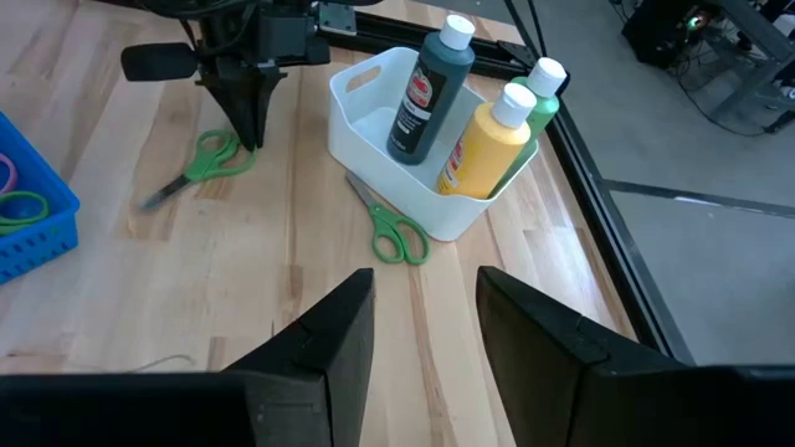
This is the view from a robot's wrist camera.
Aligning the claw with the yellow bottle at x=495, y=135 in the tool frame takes 65mm right and 9mm up.
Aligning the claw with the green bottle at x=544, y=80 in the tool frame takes 116mm right and 49mm up.
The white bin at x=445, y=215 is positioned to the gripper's right.
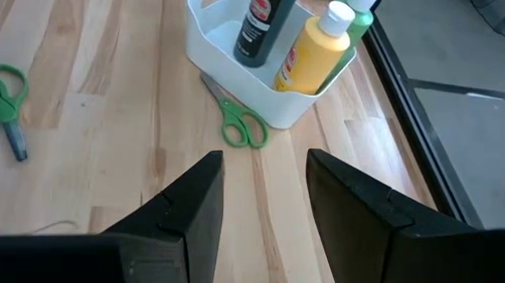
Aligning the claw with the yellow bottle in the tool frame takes 65mm right and 9mm up.
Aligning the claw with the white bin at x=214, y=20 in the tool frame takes 48mm left and 16mm up.
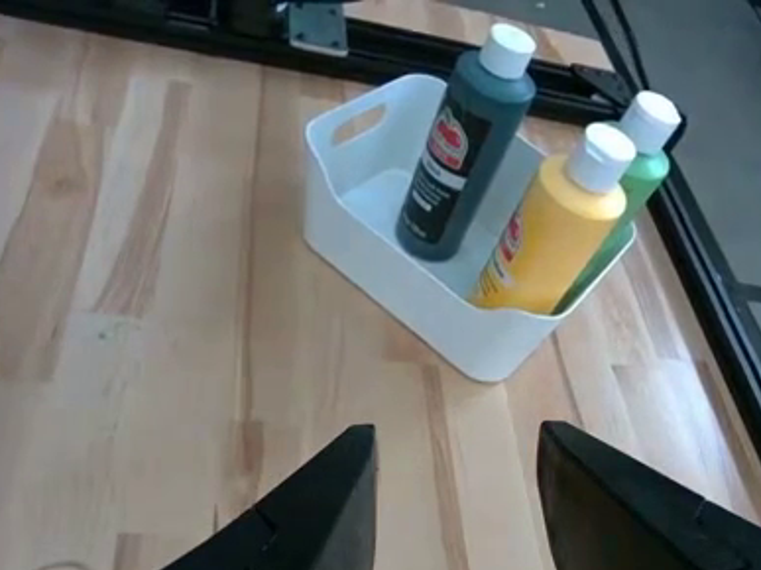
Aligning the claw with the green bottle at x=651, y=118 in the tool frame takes 119mm right and 53mm up.
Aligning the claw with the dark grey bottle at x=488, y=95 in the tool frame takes 33mm right and 65mm up.
